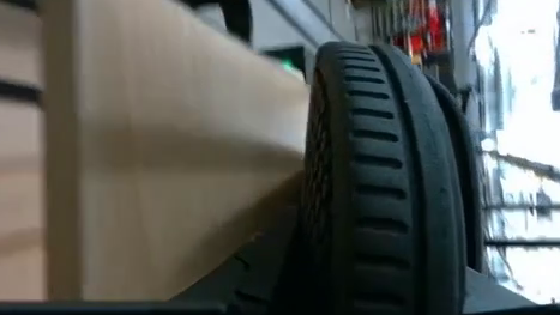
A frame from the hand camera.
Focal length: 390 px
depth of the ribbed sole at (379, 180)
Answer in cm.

~6.2 centimetres

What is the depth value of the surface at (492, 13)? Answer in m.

~4.746 metres

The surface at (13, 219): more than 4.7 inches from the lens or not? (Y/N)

Y

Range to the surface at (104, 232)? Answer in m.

~0.096 metres

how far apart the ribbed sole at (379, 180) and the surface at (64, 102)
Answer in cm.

~7.5 centimetres

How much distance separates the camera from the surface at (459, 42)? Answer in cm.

~494.5 centimetres

